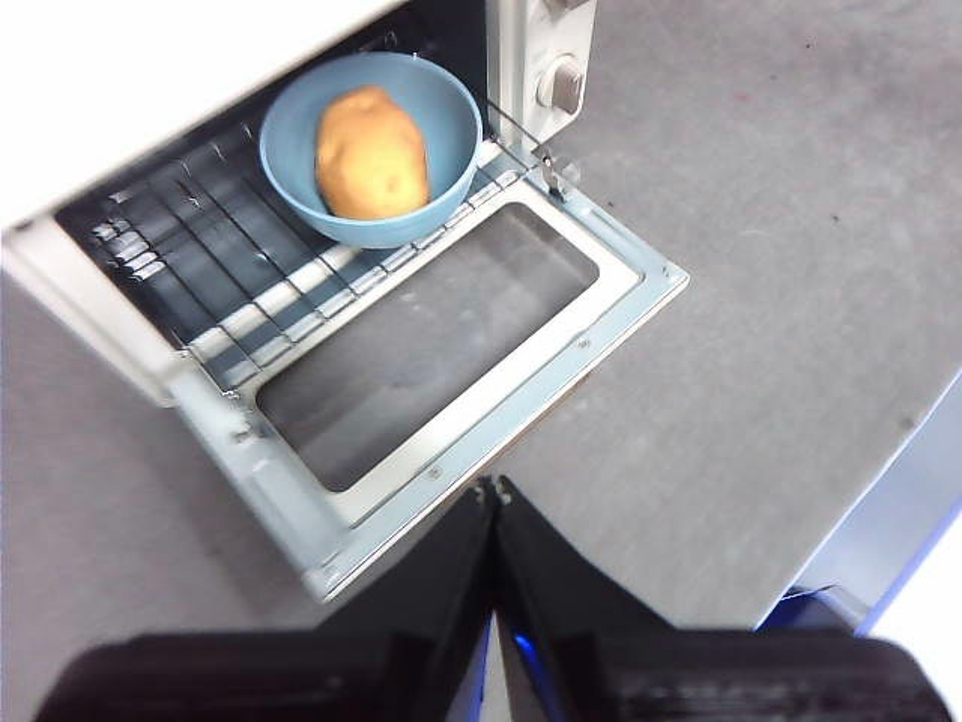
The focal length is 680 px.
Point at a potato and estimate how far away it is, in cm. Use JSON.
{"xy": [369, 152], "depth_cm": 39.4}
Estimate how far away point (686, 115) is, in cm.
56.0
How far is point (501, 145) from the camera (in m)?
0.492
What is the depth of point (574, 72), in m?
0.461
